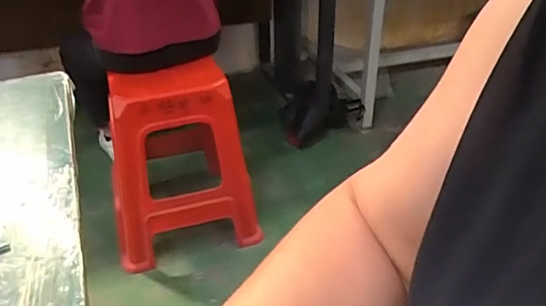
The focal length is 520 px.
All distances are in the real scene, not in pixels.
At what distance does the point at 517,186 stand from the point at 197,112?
107.7 centimetres

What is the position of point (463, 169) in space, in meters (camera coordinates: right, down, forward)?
(0.082, 0.007, 0.225)

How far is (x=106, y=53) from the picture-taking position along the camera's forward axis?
1.20m

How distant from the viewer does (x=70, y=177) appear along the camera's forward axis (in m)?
0.47

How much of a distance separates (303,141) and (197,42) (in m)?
0.69

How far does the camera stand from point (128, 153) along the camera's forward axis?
1.25 metres

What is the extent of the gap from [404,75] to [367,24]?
373 mm

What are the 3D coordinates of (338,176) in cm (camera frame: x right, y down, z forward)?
(24.2, 8.5, 191.9)

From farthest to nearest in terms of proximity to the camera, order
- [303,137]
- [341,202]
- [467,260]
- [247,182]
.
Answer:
1. [303,137]
2. [247,182]
3. [341,202]
4. [467,260]

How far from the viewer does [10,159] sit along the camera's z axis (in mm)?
488

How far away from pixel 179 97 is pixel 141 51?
137mm

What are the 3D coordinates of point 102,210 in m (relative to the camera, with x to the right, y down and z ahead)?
(-0.474, 0.161, 1.432)

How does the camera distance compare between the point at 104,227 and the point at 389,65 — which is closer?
the point at 104,227

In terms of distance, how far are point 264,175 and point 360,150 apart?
0.41 m

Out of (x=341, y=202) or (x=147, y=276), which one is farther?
(x=147, y=276)

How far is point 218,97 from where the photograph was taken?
1244 millimetres

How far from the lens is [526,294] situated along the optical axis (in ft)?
0.59

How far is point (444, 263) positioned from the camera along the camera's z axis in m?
0.22

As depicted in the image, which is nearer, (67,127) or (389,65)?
(67,127)

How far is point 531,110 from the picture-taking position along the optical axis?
0.20 m

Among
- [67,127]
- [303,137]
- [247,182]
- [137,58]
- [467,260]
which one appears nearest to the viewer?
[467,260]

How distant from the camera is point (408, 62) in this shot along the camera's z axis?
2.30m

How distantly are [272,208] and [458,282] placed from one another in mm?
1496
